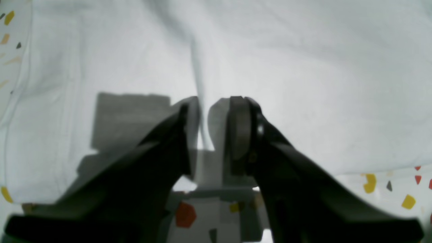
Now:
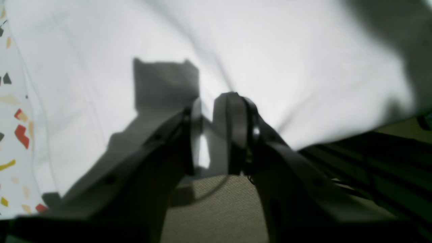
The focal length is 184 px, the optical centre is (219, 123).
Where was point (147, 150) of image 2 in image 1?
on the gripper
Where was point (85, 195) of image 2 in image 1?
on the gripper
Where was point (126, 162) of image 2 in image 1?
on the gripper
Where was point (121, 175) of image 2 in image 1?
on the gripper
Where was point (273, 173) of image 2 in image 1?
on the gripper
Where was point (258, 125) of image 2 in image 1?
on the gripper
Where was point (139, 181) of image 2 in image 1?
on the gripper
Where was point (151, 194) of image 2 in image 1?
on the gripper
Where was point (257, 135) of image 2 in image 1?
on the gripper
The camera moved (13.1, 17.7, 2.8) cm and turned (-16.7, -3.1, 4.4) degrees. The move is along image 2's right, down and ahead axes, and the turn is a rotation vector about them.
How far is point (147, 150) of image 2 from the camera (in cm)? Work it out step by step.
Same point in image 1: it moves with the camera, so can't triangulate
Estimated depth ~ 7.5 cm
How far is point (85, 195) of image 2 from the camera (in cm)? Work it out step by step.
Same point in image 1: it moves with the camera, so can't triangulate
Estimated depth ~ 5.3 cm
